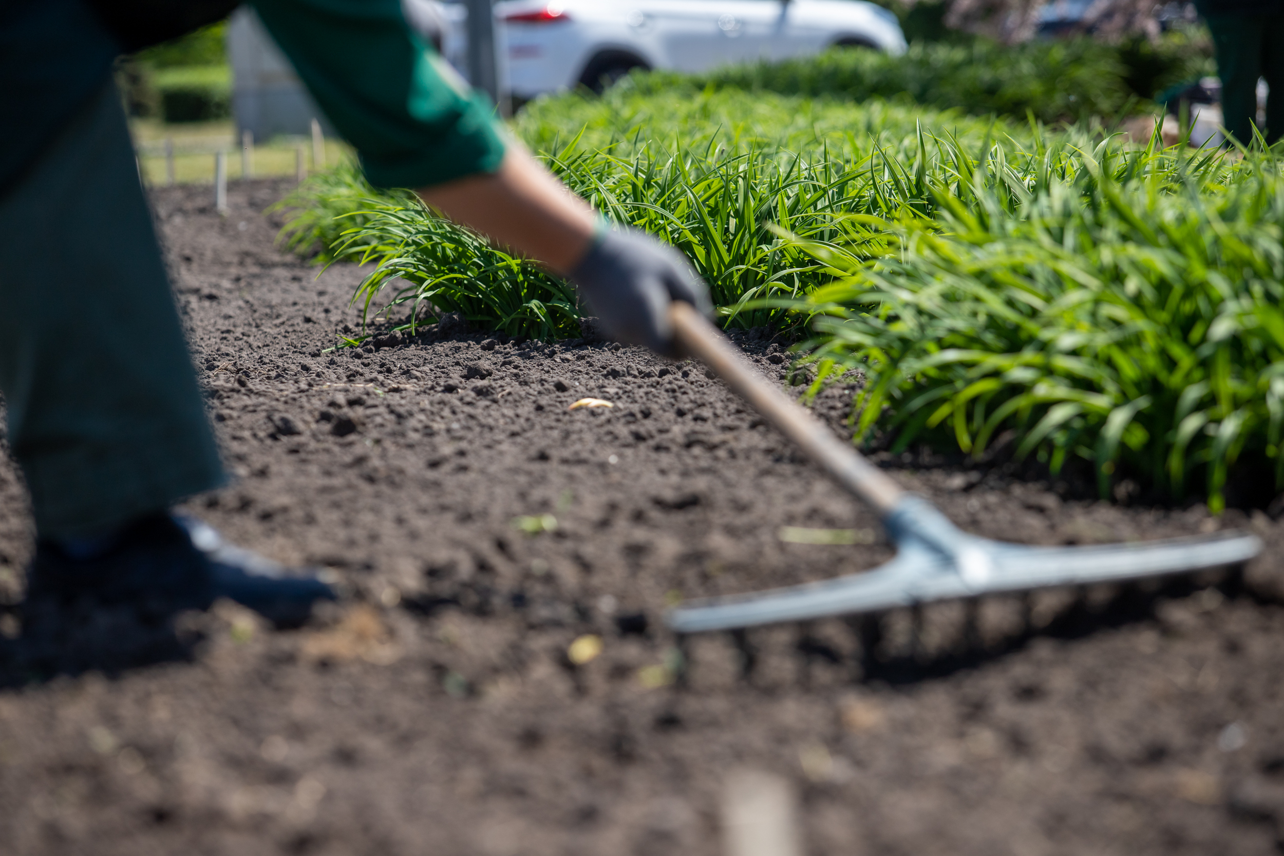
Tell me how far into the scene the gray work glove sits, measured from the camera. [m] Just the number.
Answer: 1.3
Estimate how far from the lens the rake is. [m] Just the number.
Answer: 1.2
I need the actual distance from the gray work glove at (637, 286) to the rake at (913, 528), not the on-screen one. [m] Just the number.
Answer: 0.3
